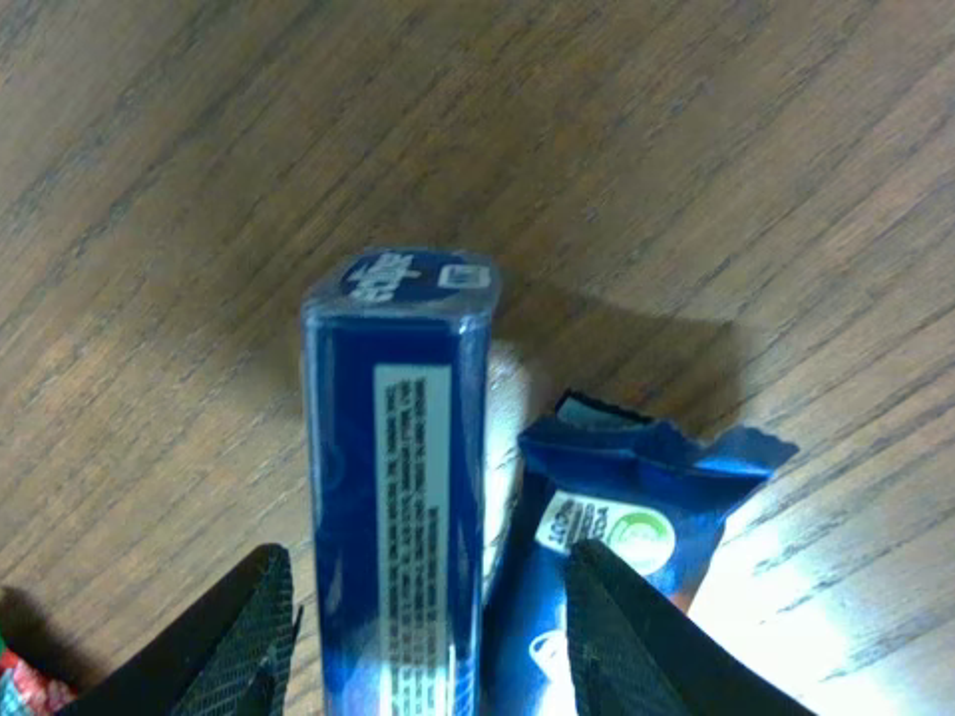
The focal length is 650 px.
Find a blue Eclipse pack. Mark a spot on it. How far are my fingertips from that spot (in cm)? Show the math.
Where the fingertips would meet: at (420, 592), depth ≈ 9.5 cm
Blue Eclipse pack: at (398, 315), depth ≈ 6.6 cm
Ahead = object depth - fingertip depth = 6.6 - 9.5 = -2.9 cm
Right of the fingertips ≈ -0.2 cm
Down from the fingertips ≈ -3.9 cm
Distance = √(ahead² + right² + down²) = √((-2.9)² + (-0.2)² + (-3.9)²) = 4.9 cm
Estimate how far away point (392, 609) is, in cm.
7.7
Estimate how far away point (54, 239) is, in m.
0.112
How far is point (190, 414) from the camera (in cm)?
11.9
